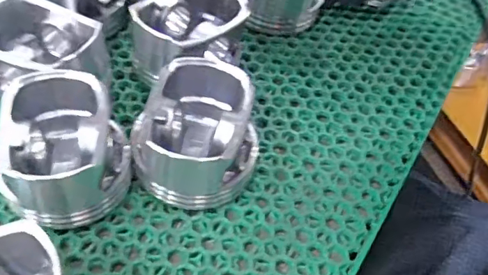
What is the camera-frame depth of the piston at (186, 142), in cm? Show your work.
Edge pixels: (194, 57), (194, 210)
Actual span across the line of sight ≈ 9.0 cm
Span in the image = 210 − 57 = 153 px
Focal length ≈ 470 px
Depth = focal length × actual span / span in the image = 470 × 9.0 / 153 = 27.6 cm
